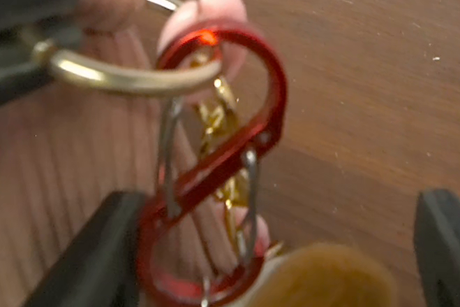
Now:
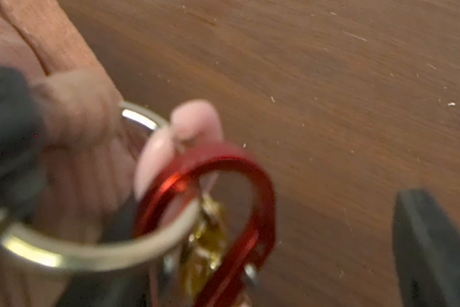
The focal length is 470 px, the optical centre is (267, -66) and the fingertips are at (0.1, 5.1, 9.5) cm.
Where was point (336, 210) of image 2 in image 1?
[329, 155]
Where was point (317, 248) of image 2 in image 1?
[311, 189]
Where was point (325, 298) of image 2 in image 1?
[319, 231]
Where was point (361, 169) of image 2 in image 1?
[352, 118]
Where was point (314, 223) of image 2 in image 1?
[308, 166]
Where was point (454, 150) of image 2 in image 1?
[439, 99]
